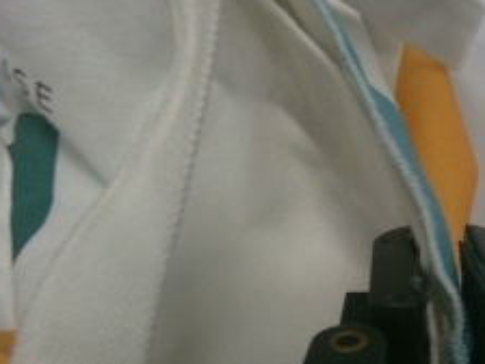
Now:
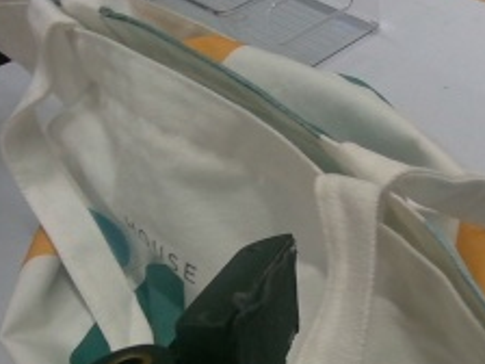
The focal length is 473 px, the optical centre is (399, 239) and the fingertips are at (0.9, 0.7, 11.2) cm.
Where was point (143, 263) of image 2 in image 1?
[16, 109]
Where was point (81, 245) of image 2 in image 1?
out of view
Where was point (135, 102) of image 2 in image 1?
out of view
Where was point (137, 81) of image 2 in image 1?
out of view
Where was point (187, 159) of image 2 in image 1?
out of view
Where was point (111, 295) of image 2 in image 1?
out of view
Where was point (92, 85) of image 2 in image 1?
out of view
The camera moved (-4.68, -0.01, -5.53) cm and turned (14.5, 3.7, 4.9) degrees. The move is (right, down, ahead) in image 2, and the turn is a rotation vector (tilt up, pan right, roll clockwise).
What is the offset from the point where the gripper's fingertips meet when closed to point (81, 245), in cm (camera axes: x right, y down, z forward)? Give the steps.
Same point in image 1: out of view, so can't triangulate
Depth by eye ≈ 25.5 cm
Right of the camera ≈ -17.4 cm
Down from the camera ≈ 0.3 cm
Offset = (right, down, depth) - fingertips = (-17.4, 0.3, 25.5) - (0.9, 0.7, 11.2) = (-18.3, -0.4, 14.3) cm
Between the fingers? no
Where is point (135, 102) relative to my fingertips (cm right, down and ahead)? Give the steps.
Same point in image 1: out of view, so can't triangulate
Depth by eye ≈ 20.3 cm
Right of the camera ≈ -11.5 cm
Down from the camera ≈ -5.9 cm
Offset = (right, down, depth) - fingertips = (-11.5, -5.9, 20.3) - (0.9, 0.7, 11.2) = (-12.4, -6.6, 9.1) cm
Between the fingers? no
